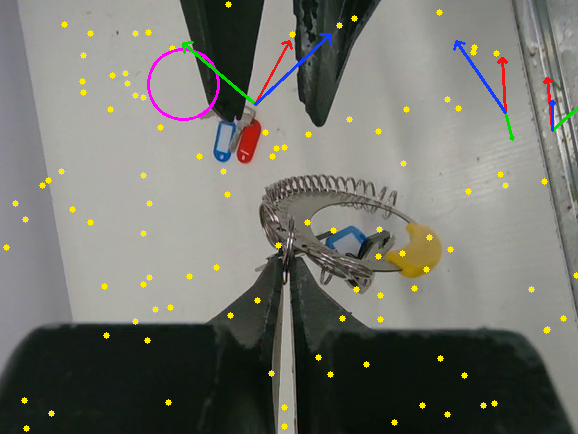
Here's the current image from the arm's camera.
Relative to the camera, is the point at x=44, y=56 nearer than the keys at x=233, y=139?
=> Nope
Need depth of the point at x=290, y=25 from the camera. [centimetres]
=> ~34.8 centimeters
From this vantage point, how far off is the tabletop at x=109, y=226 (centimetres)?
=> ~53.6 centimeters
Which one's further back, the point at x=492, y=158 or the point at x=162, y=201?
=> The point at x=162, y=201
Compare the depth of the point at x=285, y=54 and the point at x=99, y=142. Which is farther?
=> The point at x=99, y=142
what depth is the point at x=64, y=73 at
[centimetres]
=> ~56.6 centimeters
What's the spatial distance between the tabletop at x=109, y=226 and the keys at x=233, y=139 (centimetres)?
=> ~27.3 centimeters
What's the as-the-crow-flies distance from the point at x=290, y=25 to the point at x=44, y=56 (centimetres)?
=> ~49.2 centimeters
